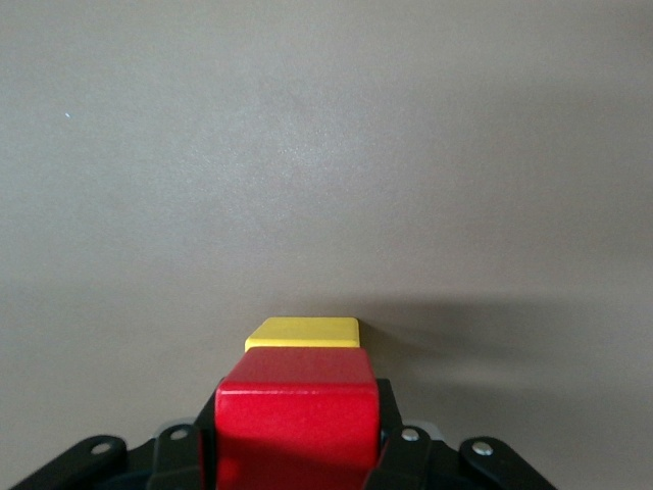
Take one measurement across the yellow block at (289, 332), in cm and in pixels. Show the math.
True size ≈ 4.9 cm
Edge pixels: (252, 334), (359, 330)
Size in pixels = √((359 − 252)² + (334 − 330)²) = 107 px
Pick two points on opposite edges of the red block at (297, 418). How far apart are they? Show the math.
True size ≈ 4.9 cm
Edge pixels: (215, 418), (379, 418)
Size in pixels = 379 − 215 = 164 px
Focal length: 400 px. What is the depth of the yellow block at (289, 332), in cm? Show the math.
Depth = focal length × true size ÷ size in pixels = 400 × 4.9 ÷ 107 = 18.3 cm
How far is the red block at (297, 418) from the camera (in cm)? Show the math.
Depth = focal length × true size ÷ size in pixels = 400 × 4.9 ÷ 164 = 12.0 cm
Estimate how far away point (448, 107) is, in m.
0.21
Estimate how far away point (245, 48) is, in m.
0.21
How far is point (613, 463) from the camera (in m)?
0.21
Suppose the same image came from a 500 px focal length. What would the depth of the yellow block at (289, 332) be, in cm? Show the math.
Depth = focal length × true size ÷ size in pixels = 500 × 4.9 ÷ 107 = 22.9 cm
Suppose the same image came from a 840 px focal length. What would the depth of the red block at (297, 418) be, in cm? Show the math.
Depth = focal length × true size ÷ size in pixels = 840 × 4.9 ÷ 164 = 25.1 cm
